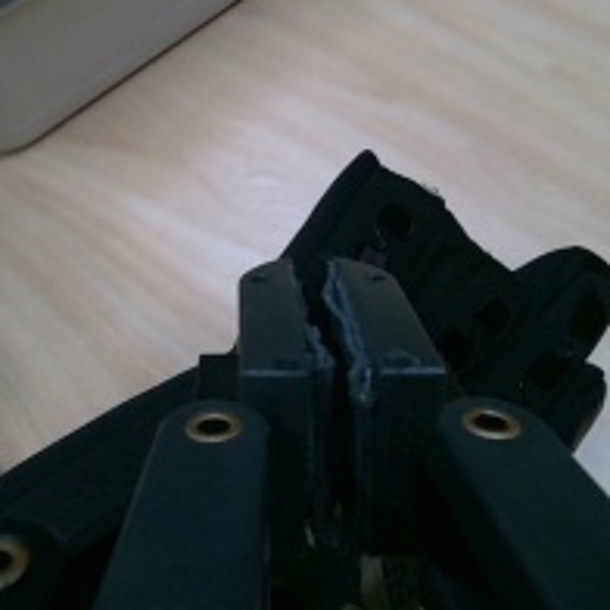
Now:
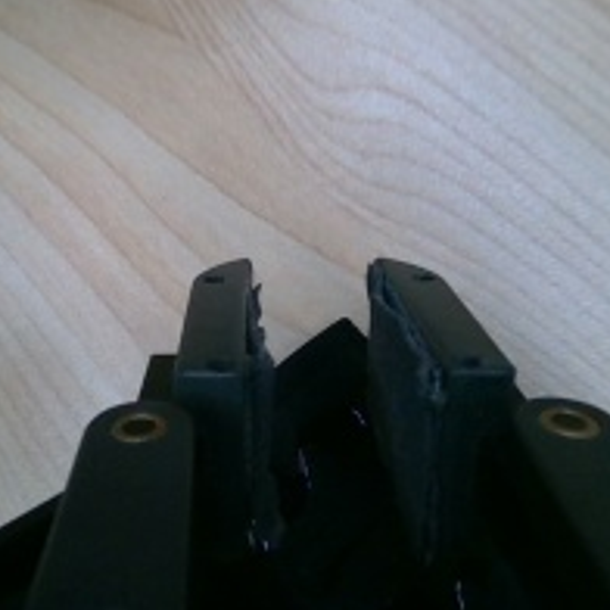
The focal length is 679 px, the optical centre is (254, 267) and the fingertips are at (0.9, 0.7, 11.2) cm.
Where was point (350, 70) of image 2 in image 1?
[255, 168]
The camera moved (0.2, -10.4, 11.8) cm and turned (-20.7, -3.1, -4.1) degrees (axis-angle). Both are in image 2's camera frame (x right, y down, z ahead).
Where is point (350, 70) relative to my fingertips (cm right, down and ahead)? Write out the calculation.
Same point in image 1: (255, 168)
Lens distortion: small
Corrected for the turn = (255, 168) rotated by (20.7, 3.1, 4.1) degrees = (312, -108)
Parallax in y = -108 - 70 = -178 px
Pixels from centre = -108 - 267 = -375 px
Depth = (focal length · move down - pixels from centre · move ahead) / parallax = (679 · (-10.4) - (-375) · 11.8) / (-178) = (-7061.6 - (-4425)) / (-178) = -2636.6 / (-178) = 14.8 cm
Right of the camera = (x - centre x) · depth / focal length = (350 - 254) · 14.8 / 679 = 2.1 cm
Down from the camera = (y - centre y) · depth / focal length = (70 - 267) · 14.8 / 679 = -4.3 cm
From the fingertips = (right, down, depth) - fingertips = (2.1, -4.3, 14.8) - (0.9, 0.7, 11.2) = (1.2, -5.0, 3.6) cm
Between the fingers? no
